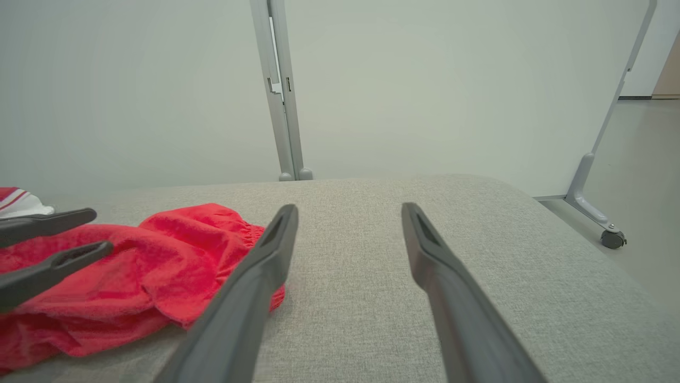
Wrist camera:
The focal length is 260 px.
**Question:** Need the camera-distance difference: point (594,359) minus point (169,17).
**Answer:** -38.2 cm

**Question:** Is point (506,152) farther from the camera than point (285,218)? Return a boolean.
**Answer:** True

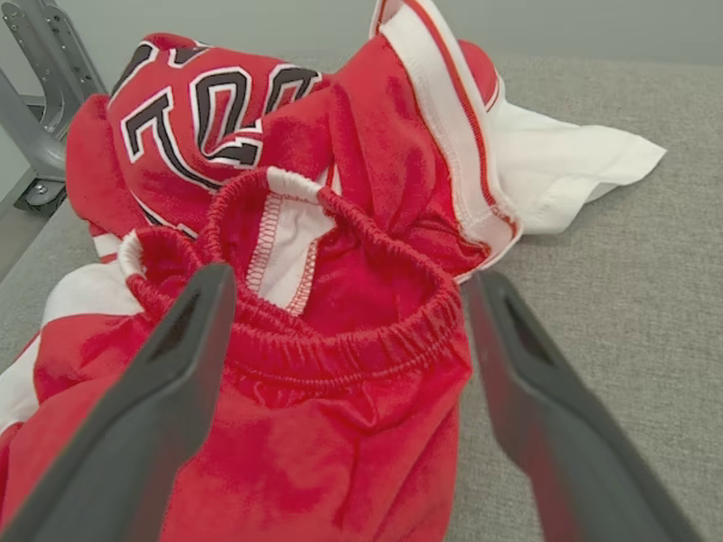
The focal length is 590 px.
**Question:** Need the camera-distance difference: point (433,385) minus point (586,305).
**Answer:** -5.3 cm

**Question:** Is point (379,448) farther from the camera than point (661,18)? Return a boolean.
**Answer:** False

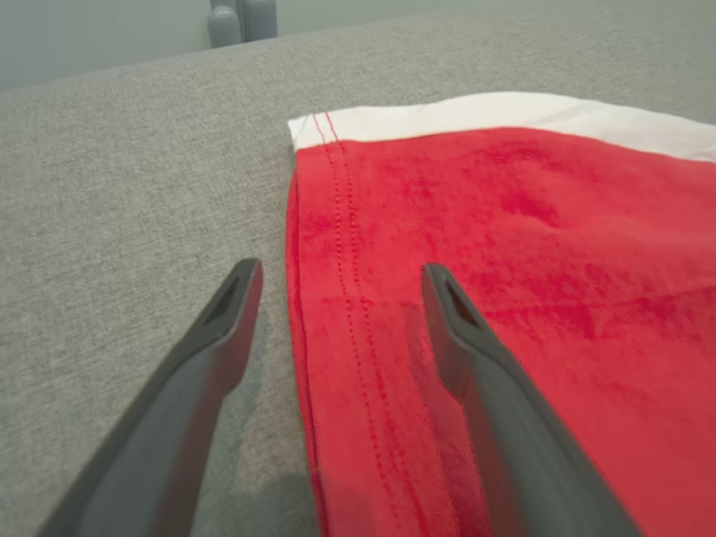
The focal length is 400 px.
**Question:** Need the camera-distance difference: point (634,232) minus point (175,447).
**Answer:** 7.7 cm

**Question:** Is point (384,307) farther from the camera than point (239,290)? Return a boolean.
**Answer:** True

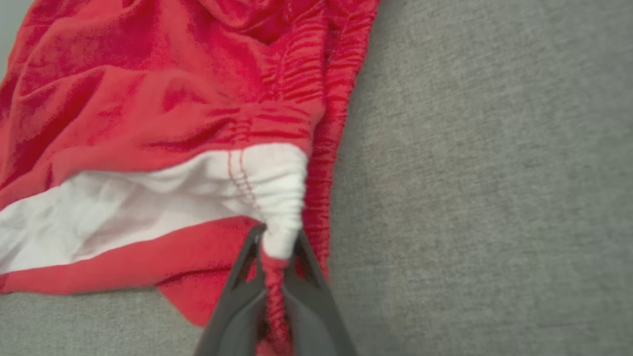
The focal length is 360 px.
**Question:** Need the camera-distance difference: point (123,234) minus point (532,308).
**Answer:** 5.3 cm

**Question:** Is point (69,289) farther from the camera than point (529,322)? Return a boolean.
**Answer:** True

